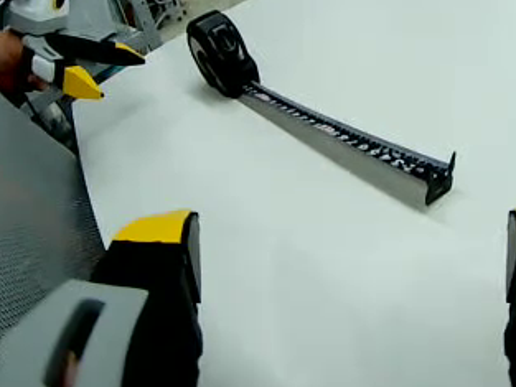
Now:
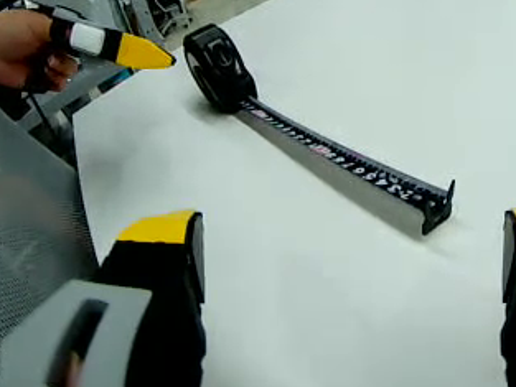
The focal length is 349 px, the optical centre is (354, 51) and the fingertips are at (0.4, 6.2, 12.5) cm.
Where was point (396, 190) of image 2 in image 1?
[399, 164]
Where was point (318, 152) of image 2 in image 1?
[322, 131]
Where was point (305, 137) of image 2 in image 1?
[309, 118]
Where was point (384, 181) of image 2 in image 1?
[388, 156]
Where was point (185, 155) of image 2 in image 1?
[189, 139]
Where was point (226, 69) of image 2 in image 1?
[230, 54]
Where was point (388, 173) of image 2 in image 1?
[391, 149]
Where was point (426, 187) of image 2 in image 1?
[428, 161]
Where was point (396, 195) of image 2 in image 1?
[399, 168]
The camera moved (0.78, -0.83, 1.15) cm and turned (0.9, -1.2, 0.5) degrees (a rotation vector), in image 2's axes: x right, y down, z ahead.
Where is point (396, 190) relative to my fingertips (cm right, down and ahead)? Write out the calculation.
Same point in image 1: (399, 164)
Lens distortion: too large to triangulate
Depth ≈ 18.1 cm
Right of the camera ≈ 2.3 cm
Down from the camera ≈ 7.6 cm
From the fingertips = (right, down, depth) - fingertips = (2.3, 7.6, 18.1) - (0.4, 6.2, 12.5) = (1.9, 1.4, 5.6) cm
Between the fingers? no
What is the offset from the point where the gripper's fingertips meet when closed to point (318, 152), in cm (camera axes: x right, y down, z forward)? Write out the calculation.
Same point in image 1: (322, 131)
Lens distortion: too large to triangulate
Depth ≈ 23.3 cm
Right of the camera ≈ -2.5 cm
Down from the camera ≈ 6.9 cm
From the fingertips = (right, down, depth) - fingertips = (-2.5, 6.9, 23.3) - (0.4, 6.2, 12.5) = (-2.9, 0.7, 10.8) cm
Between the fingers? no
